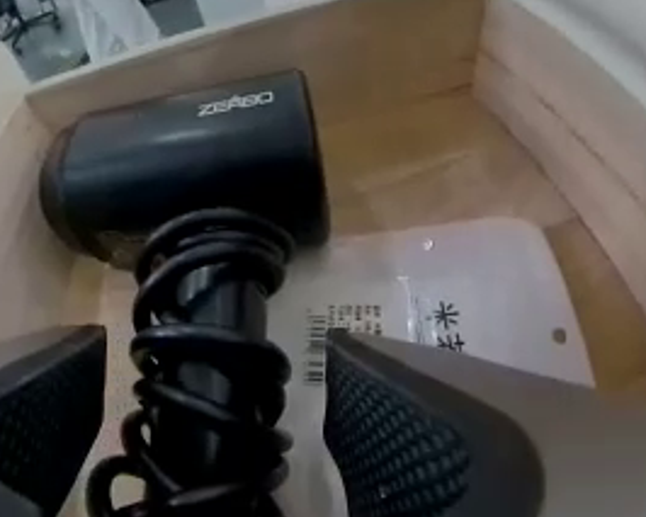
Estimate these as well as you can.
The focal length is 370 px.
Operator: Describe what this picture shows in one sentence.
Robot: A black hair dryer with its cord coiled around the handle is between two textured gripper fingers, above a white printed package in a wooden box.
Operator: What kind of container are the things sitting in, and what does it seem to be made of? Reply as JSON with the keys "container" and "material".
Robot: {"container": "open box or drawer", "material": "light wood"}
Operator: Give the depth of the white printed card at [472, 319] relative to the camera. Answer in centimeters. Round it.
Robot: 14cm from the camera.
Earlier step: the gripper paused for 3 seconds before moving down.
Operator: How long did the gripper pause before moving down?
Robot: It paused for 3 seconds.
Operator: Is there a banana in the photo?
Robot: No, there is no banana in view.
